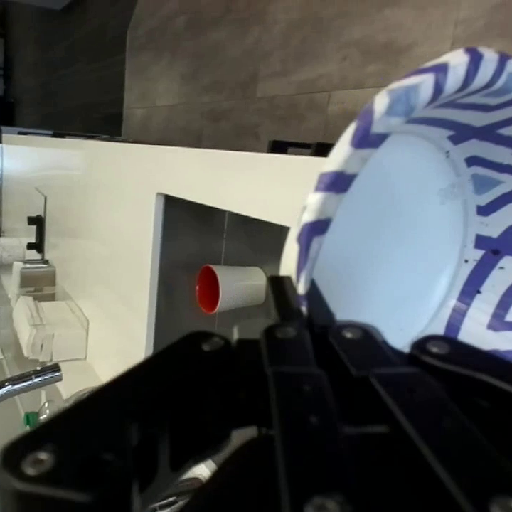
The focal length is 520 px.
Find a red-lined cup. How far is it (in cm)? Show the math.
Pixel: (235, 288)
Edge pixels: (231, 266), (231, 310)
Size in the image = 310 - 266 = 44 px
Physical size: about 8.1 cm
Depth = focal length * physical size / size in the image = 520 * 8.1 / 44 = 95.7 cm
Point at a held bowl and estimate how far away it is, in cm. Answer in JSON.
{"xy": [396, 235], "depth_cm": 20.1}
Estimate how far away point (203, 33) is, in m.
2.51
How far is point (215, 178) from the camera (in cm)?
80.6
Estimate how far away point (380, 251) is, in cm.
20.1
